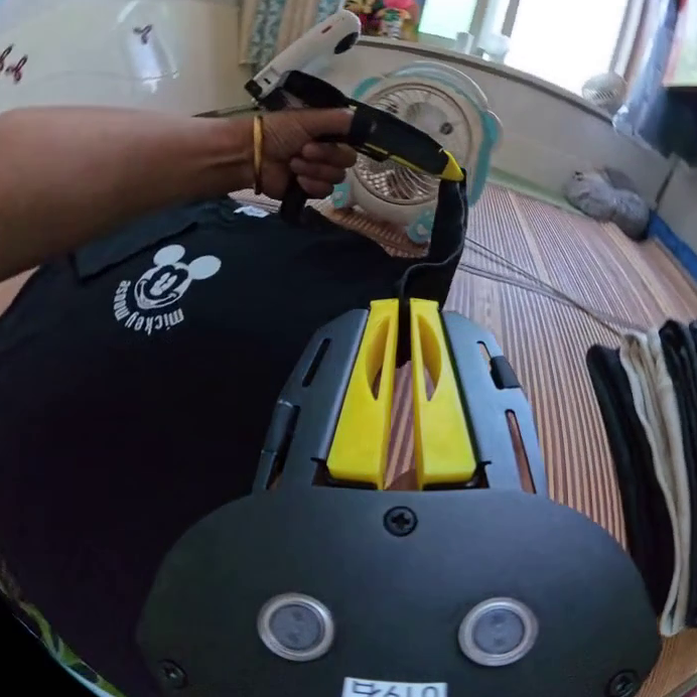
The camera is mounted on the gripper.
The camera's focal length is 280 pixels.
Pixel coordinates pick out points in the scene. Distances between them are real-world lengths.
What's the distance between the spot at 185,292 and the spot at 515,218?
1.205 meters
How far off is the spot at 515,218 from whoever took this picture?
0.970 meters
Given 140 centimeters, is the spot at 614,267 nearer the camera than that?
yes
